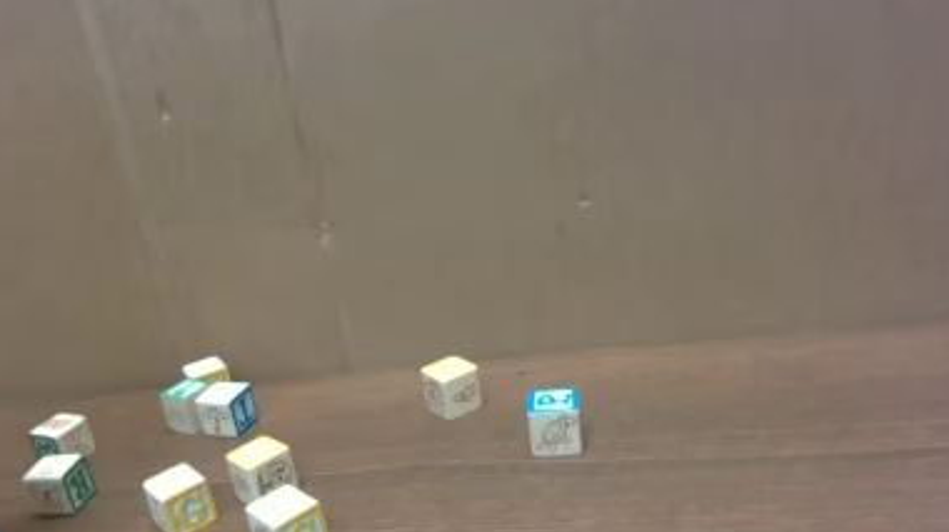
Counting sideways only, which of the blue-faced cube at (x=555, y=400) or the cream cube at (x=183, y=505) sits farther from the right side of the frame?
the cream cube
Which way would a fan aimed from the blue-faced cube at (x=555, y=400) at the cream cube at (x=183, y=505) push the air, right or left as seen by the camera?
left
